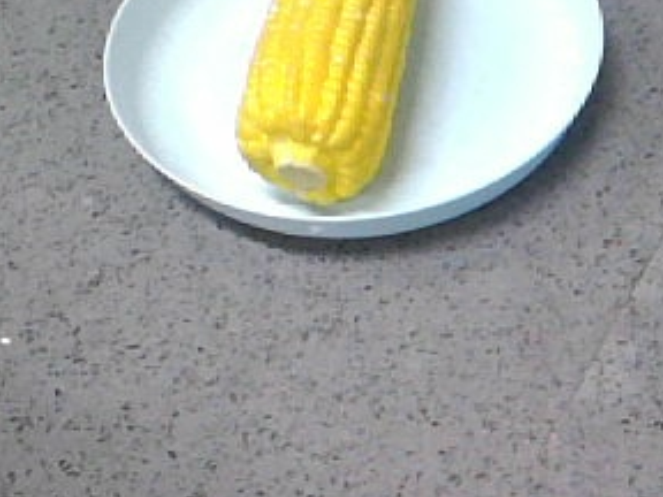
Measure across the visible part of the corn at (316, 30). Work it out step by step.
Actual size ≈ 4.8 cm
Edge pixels: (267, 20), (407, 50)
Apparent size = √((407 - 267)² + (50 - 20)²) = 143 px
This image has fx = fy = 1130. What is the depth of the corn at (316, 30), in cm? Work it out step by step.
Depth = focal length · actual size / apparent size = 1130 · 4.8 / 143 = 37.9 cm
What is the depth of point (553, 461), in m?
0.344
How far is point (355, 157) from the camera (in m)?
0.375
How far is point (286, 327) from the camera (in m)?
0.374
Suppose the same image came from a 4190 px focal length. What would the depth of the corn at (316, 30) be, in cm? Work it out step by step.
Depth = focal length · actual size / apparent size = 4190 · 4.8 / 143 = 140.6 cm
